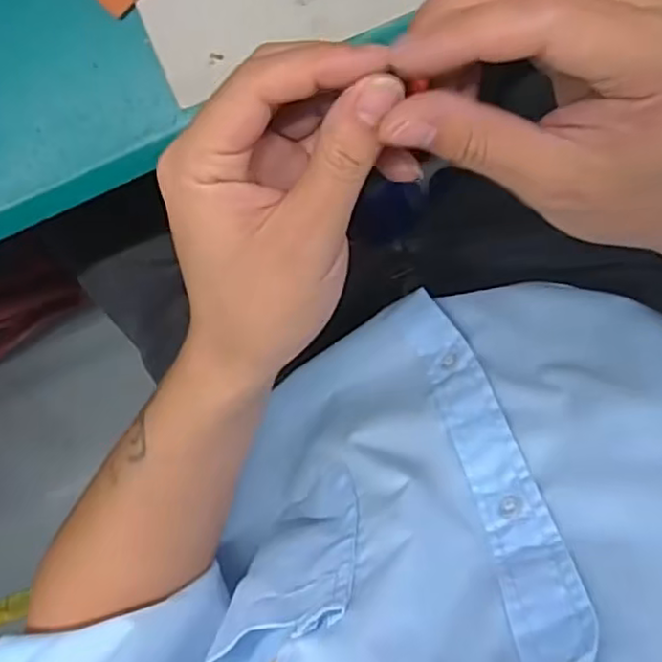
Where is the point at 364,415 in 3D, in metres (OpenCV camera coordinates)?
(0.018, 0.046, 0.391)

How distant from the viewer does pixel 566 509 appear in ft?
1.019

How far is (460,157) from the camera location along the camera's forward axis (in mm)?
212

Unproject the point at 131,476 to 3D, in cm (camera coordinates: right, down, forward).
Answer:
(-8.9, 6.3, 30.5)

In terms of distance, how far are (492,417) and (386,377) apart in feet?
0.240

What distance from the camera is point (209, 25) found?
0.271 metres

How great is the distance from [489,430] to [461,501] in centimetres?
4.2

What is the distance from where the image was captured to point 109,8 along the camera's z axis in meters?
0.272

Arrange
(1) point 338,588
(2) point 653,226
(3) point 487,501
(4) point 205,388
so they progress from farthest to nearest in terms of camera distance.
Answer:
(3) point 487,501 > (1) point 338,588 > (4) point 205,388 > (2) point 653,226

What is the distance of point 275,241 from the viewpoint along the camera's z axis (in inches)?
8.77

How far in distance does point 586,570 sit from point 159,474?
0.176 m

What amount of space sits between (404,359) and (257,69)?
0.769 ft

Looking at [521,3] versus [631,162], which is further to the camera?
[631,162]

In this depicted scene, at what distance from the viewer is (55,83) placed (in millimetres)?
285

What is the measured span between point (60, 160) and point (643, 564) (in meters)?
0.295

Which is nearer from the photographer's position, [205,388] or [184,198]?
[184,198]

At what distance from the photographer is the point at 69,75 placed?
283 millimetres

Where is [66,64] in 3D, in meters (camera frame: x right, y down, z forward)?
(-0.118, -0.119, 0.282)

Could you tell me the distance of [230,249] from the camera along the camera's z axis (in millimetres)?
225

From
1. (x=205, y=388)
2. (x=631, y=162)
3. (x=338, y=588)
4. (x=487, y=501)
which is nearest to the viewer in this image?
(x=631, y=162)

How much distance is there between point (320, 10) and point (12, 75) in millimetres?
142

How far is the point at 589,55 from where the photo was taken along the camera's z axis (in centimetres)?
18.2

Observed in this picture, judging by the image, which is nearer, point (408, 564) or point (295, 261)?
point (295, 261)
